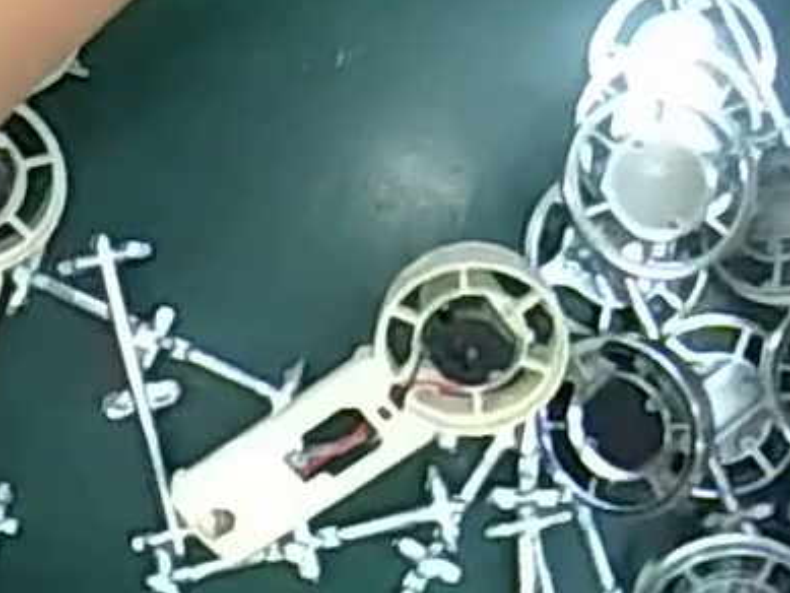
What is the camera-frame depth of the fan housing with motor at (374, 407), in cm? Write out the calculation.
Edge pixels: (216, 560), (539, 273)
Physical span across the line of sight ≈ 9.2 cm
Span in pixels = √((539 - 216)² + (560 - 273)²) = 432 px
Focal length ≈ 1510 px
Depth = focal length · physical span / span in pixels = 1510 · 9.2 / 432 = 32.2 cm
